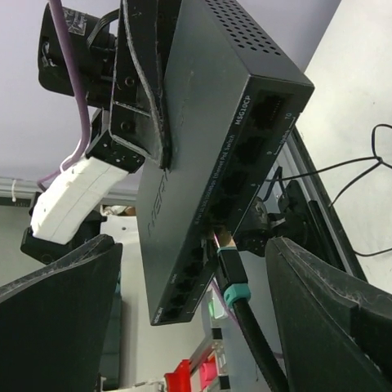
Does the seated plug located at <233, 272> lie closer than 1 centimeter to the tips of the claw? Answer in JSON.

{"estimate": false}

